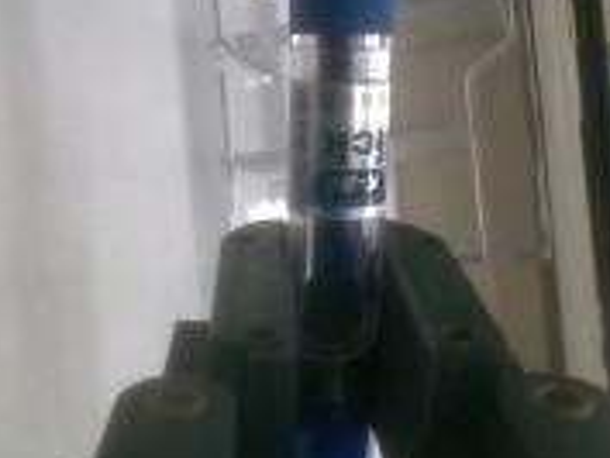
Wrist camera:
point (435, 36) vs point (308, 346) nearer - point (308, 346)
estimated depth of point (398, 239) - 9.8 cm
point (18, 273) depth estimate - 16.4 cm
